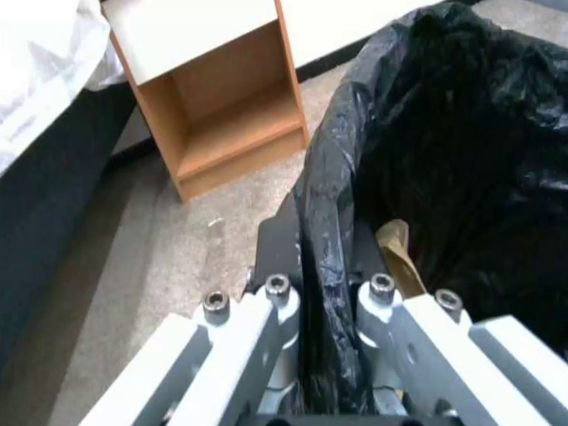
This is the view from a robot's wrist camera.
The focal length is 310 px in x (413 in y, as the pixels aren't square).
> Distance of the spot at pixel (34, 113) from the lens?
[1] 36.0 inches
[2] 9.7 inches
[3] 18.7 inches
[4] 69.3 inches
3
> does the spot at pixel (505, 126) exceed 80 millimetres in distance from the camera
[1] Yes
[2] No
1
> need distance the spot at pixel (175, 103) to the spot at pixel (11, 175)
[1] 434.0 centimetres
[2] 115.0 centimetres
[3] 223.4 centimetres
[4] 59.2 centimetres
4
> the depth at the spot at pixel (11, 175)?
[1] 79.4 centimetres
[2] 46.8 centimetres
2
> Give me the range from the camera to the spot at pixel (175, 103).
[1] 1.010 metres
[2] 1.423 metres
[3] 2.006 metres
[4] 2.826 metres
1
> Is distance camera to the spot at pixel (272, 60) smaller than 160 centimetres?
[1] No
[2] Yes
2
